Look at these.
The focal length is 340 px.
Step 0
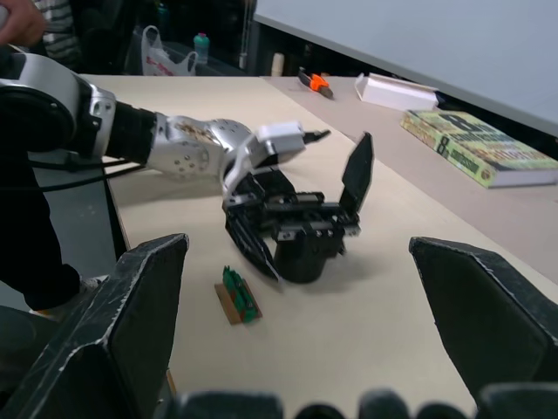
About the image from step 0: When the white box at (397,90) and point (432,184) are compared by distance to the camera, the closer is point (432,184).
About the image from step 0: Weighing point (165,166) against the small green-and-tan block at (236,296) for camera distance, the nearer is the small green-and-tan block at (236,296).
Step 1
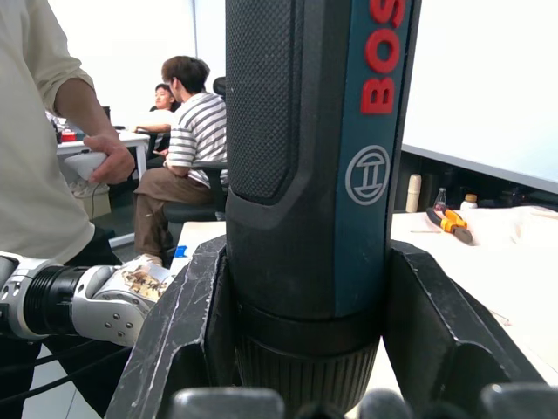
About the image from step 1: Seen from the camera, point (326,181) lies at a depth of 6.2 cm.
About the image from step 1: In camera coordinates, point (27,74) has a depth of 58.9 cm.
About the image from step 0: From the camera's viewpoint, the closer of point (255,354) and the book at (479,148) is point (255,354).
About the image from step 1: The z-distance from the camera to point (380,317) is 8.1 cm.
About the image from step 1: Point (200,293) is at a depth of 6.7 cm.
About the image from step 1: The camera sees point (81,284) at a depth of 26.5 cm.
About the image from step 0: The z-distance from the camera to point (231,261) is 30.3 cm.
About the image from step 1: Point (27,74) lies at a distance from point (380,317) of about 74.0 cm.
